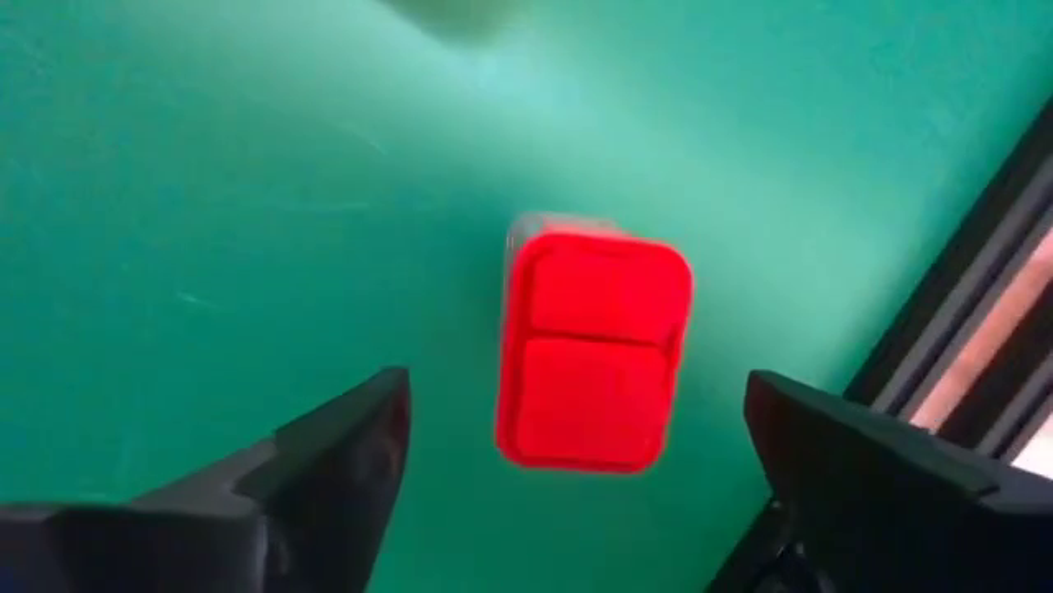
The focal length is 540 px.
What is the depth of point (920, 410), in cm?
23.0
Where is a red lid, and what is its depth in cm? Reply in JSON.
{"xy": [598, 305], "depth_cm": 13.9}
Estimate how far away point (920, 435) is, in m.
0.078
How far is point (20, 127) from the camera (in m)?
0.198
